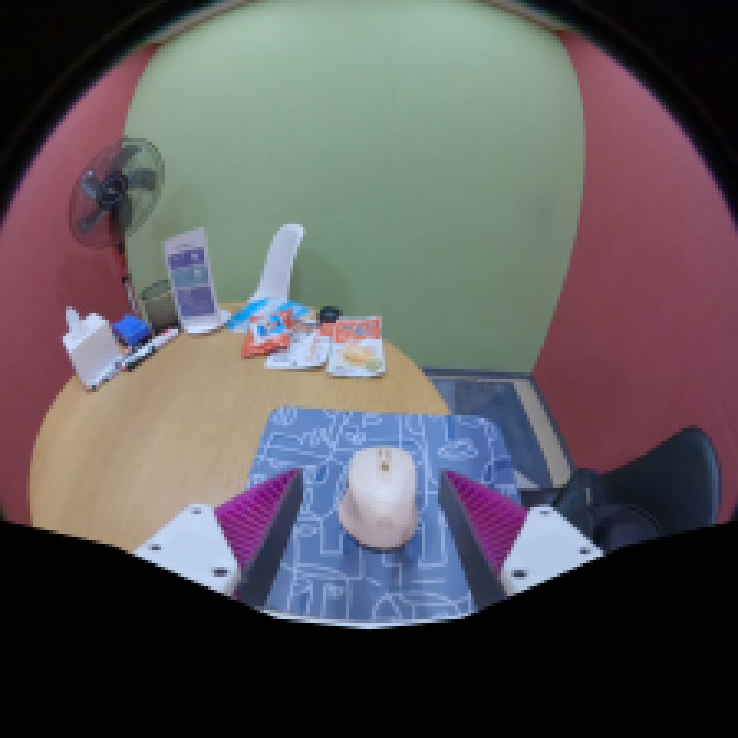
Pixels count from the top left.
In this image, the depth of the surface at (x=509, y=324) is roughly 1.4 m.
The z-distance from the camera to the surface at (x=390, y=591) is 0.2 m.
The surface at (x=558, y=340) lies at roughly 1.3 m from the camera.
